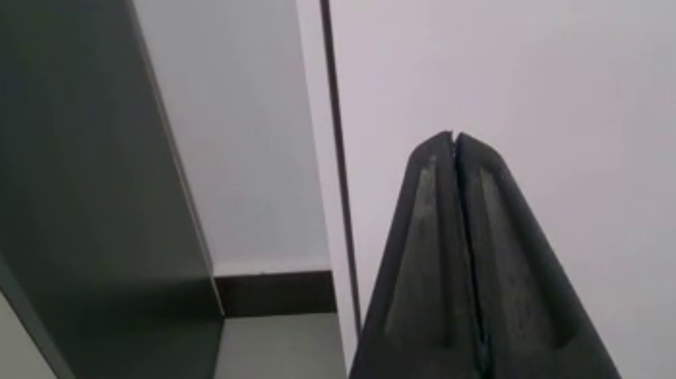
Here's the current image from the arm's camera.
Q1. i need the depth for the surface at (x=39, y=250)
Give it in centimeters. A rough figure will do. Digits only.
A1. 37

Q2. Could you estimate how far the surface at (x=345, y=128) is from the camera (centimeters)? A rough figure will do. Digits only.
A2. 27

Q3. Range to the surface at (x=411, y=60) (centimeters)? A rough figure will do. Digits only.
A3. 25

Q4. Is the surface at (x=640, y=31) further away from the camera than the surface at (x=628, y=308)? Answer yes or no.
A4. no

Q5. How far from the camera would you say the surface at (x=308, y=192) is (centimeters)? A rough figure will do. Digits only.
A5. 63

